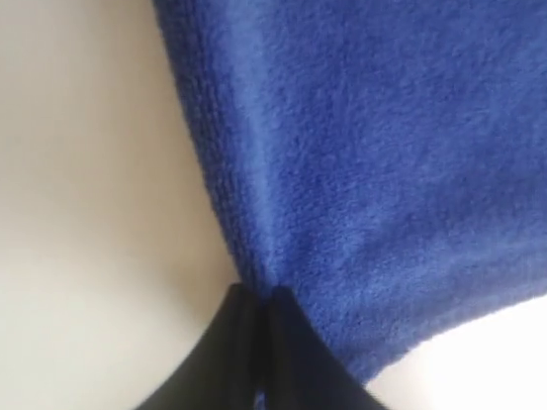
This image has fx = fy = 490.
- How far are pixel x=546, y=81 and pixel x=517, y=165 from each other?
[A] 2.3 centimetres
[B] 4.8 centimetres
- A
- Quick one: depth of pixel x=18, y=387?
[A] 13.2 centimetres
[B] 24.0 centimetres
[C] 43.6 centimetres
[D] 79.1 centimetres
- A
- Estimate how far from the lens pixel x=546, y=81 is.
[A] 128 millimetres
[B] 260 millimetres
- A
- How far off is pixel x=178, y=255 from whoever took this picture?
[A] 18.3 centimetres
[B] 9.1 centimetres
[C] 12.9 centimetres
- C
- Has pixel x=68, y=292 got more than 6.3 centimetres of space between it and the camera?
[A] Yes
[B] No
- A
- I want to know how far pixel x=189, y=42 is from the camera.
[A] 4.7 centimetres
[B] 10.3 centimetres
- B
